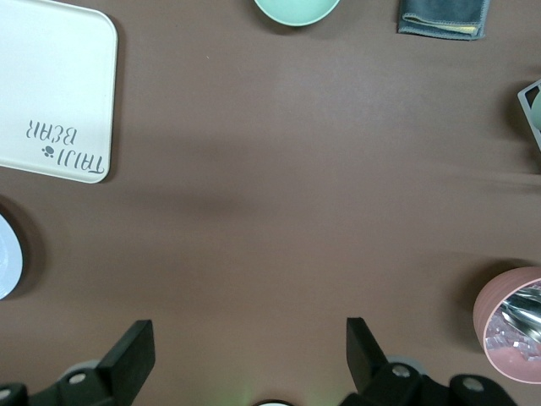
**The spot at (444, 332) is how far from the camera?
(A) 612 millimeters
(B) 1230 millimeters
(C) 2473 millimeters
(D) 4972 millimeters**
(A)

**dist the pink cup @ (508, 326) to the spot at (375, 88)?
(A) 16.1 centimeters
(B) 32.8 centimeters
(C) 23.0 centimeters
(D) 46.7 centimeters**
(D)

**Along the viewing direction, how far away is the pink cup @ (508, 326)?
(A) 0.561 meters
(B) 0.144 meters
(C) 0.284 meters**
(A)

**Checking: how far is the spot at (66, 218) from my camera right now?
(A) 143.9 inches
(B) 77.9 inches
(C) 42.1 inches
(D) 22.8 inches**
(D)

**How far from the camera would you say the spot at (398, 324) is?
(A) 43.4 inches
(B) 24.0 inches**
(B)

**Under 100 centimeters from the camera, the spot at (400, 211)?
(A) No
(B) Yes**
(B)

